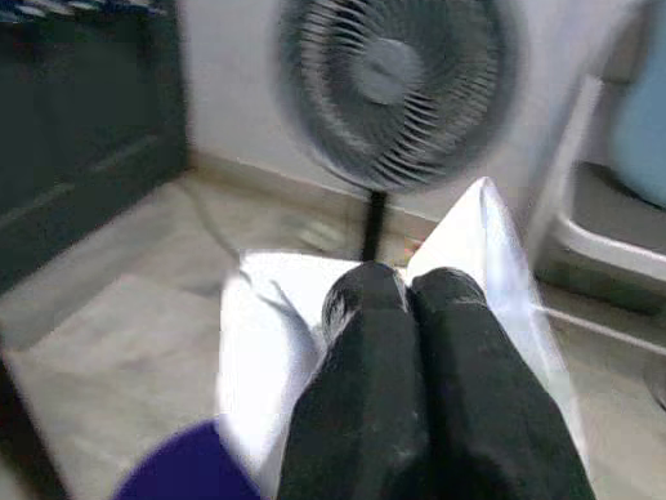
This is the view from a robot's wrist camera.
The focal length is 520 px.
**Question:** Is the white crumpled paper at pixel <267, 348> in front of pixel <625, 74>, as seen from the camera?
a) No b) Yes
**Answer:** b)

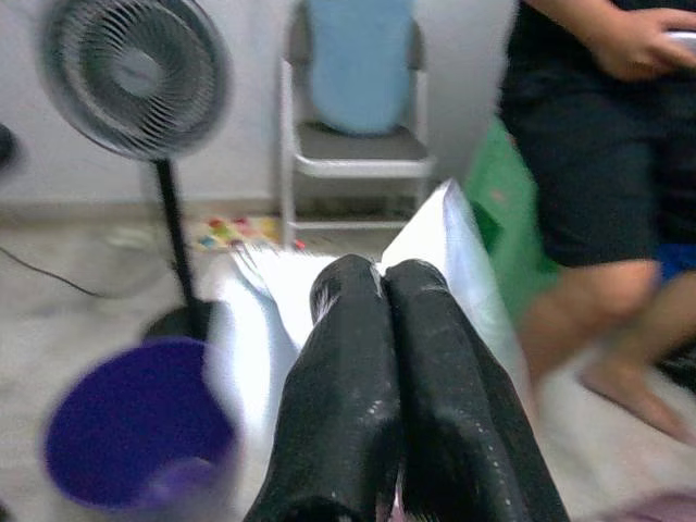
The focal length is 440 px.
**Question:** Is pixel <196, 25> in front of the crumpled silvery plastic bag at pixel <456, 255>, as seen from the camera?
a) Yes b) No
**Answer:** b)

